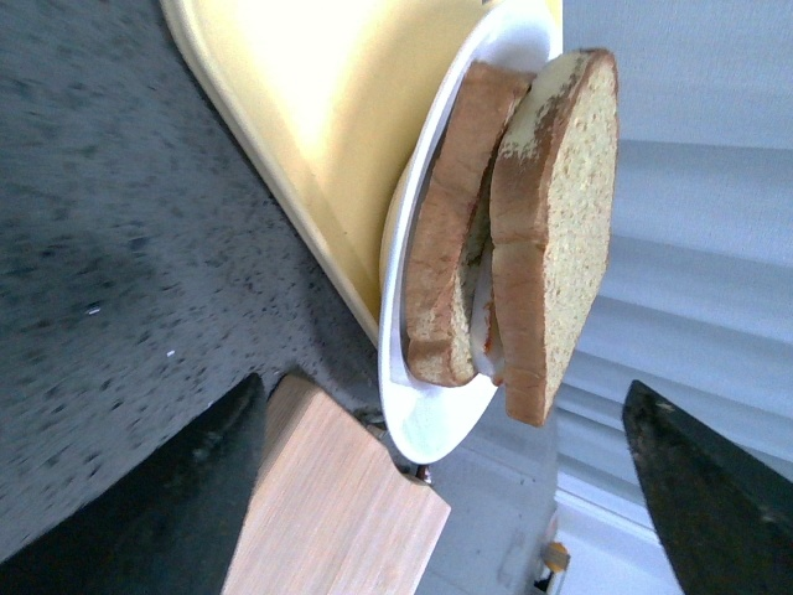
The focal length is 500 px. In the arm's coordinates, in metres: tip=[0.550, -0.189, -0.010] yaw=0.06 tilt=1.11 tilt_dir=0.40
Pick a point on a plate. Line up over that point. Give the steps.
Plate: pixel (430, 418)
Where the gripper would land: (189, 337)
Offset right in the picture ≈ 0.098 m
Offset up in the picture ≈ -0.057 m
Picture right, in the arm's axes = (cos(yaw), sin(yaw)) = (cos(0.06), sin(0.06)) = (0.998, 0.060)
Picture up, in the arm's axes = (-sin(yaw), cos(yaw)) = (-0.060, 0.998)
Move = offset right × picture right + offset up × picture up = 0.098 × (0.998, 0.060) + (-0.057) × (-0.060, 0.998) = (0.101, -0.051) m
Target = tip + move = (0.550, -0.189) + (0.101, -0.051) = (0.651, -0.240) m
Distance to move = √(0.101² + (-0.051)²) = 0.113 m
Lined up already (within 0.02 m)? 0.113 ≥ 0.02, so no
